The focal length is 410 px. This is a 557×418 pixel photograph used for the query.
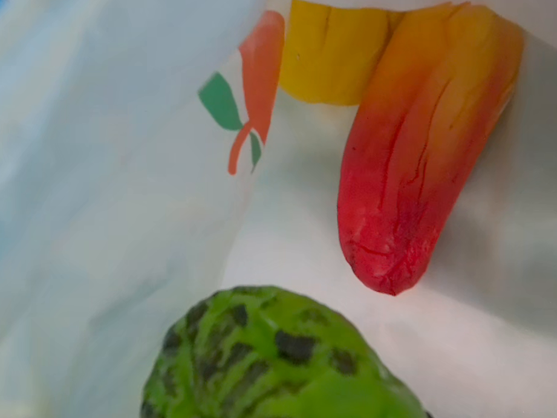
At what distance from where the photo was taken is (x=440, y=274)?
0.610 ft

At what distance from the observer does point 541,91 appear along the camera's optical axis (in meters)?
0.156

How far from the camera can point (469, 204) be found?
6.97 inches

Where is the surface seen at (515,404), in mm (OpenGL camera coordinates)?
(95, -74, -164)

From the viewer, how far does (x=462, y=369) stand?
18.0 centimetres

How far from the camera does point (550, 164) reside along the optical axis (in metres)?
0.154

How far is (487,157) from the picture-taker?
0.171 m

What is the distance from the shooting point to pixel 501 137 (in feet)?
0.547

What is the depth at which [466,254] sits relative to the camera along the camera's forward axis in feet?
0.582

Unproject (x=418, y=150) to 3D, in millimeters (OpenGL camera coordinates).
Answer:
(52, 20, -151)

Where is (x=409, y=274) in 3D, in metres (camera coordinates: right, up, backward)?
(0.054, -0.025, -0.168)

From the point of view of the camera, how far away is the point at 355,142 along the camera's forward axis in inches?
6.63

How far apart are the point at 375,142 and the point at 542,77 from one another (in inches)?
2.60
